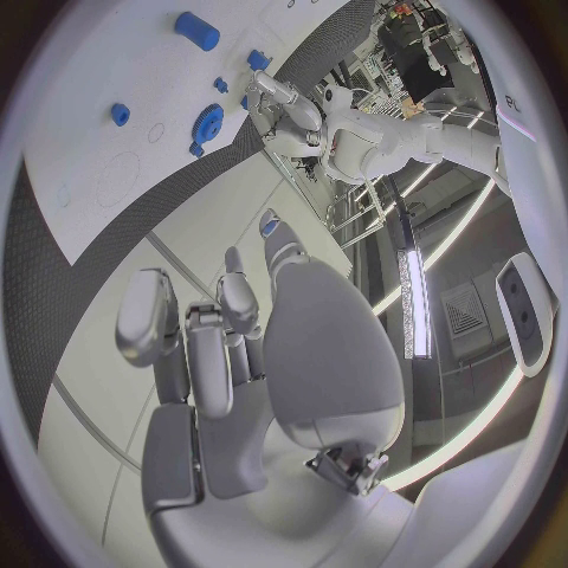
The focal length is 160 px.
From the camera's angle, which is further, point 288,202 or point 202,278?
point 288,202

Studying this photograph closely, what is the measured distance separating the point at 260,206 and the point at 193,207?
573mm

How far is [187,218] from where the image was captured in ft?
2.996

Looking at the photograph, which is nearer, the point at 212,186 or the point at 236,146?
the point at 236,146

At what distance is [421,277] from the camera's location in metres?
0.508

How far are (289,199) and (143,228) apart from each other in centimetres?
132.1

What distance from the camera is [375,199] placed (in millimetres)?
1228

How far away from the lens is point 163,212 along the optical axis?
31.0cm

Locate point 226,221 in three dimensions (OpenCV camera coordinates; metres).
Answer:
(-0.390, -0.373, 1.115)

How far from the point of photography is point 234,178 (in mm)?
1125

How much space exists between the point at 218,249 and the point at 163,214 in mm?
781

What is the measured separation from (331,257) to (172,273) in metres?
1.366

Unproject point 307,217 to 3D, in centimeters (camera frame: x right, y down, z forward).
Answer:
(26.3, -51.1, 144.8)

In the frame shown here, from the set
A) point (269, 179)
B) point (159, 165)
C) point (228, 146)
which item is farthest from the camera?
point (269, 179)

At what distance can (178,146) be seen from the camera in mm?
187

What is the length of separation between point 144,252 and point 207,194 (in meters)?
0.527

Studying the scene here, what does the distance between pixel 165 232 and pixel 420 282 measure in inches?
52.65

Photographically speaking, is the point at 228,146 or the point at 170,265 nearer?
the point at 228,146

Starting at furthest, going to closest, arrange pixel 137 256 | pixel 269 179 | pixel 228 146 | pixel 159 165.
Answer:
1. pixel 269 179
2. pixel 137 256
3. pixel 228 146
4. pixel 159 165

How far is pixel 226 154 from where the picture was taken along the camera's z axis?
1.317ft

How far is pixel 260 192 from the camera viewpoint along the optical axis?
4.262 ft

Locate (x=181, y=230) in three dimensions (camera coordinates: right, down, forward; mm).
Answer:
(-623, -279, 890)

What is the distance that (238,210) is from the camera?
1.174 meters
